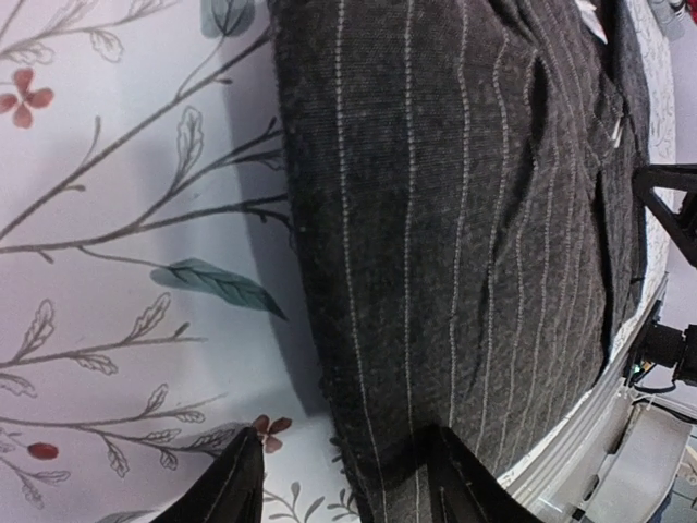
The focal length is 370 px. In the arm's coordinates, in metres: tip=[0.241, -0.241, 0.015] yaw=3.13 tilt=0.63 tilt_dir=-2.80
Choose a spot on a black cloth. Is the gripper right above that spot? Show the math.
Black cloth: at (465, 217)
Where the gripper would land: (338, 437)
Error right in the picture ≈ 0.043 m
Error up in the picture ≈ 0.059 m
Picture right, in the arm's axes = (cos(yaw), sin(yaw)) = (cos(3.13), sin(3.13)) = (-1.000, 0.012)
Picture up, in the arm's axes = (-sin(yaw), cos(yaw)) = (-0.012, -1.000)
Move = error right · picture right + error up · picture up = 0.043 · (-1.000, 0.012) + 0.059 · (-0.012, -1.000) = (-0.044, -0.058) m
New position = tip + move = (0.241, -0.241) + (-0.044, -0.058) = (0.197, -0.299) m
Distance to move = √((-0.044)² + (-0.058)²) = 0.073 m
Lined up (within 0.02 m)? 0.073 ≥ 0.02, so no
